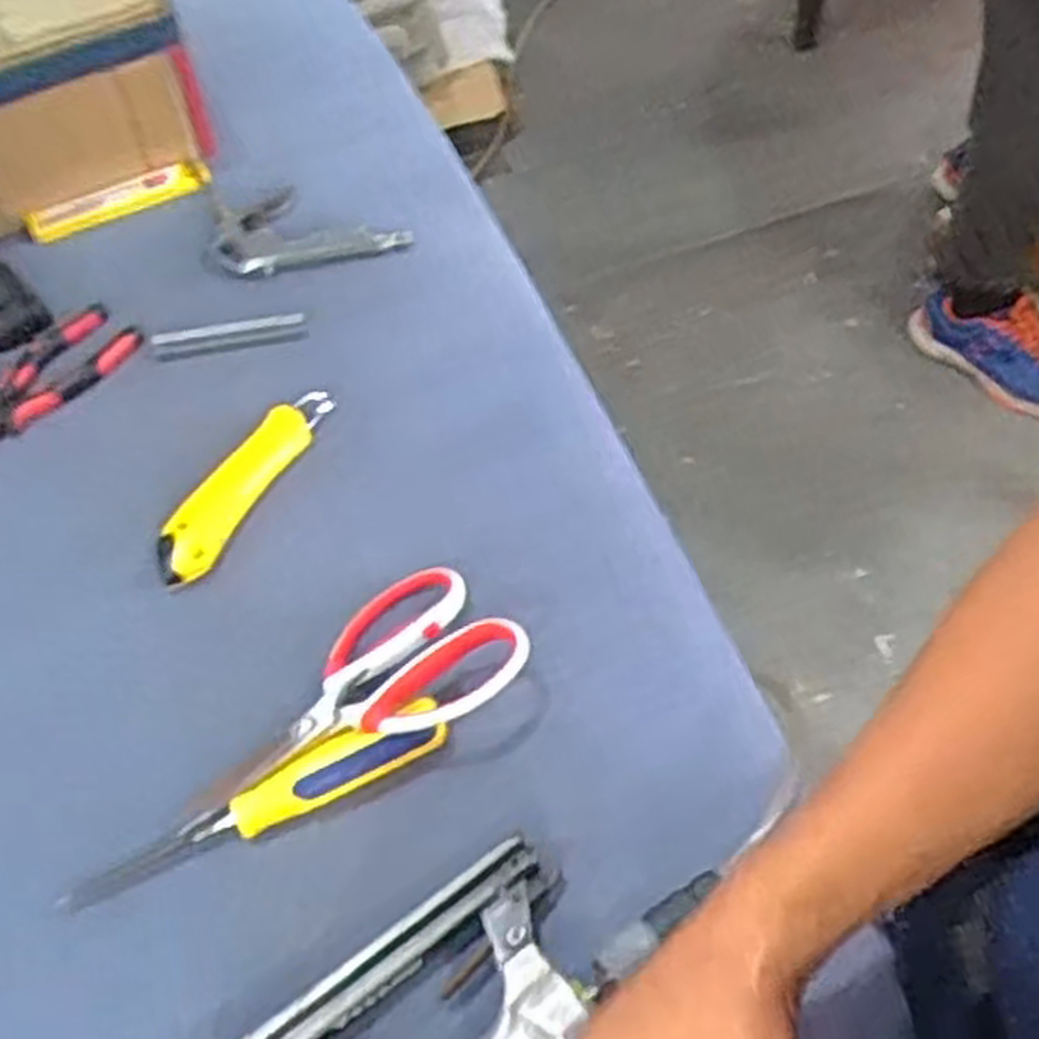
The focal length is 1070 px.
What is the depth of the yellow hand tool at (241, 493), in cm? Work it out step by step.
Opposite edges: (319, 390), (166, 584)
Actual size across the line of sight ≈ 15.0 cm
Size in pixels = √((319 − 166)² + (584 − 390)²) = 247 px
Depth = focal length × actual size / size in pixels = 1070 × 15.0 / 247 = 65.0 cm
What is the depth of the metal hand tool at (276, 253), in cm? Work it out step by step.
Opposite edges: (215, 230), (413, 240)
Actual size across the line of sight ≈ 14.4 cm
Size in pixels = √((413 − 215)² + (240 − 230)²) = 198 px
Depth = focal length × actual size / size in pixels = 1070 × 14.4 / 198 = 77.8 cm
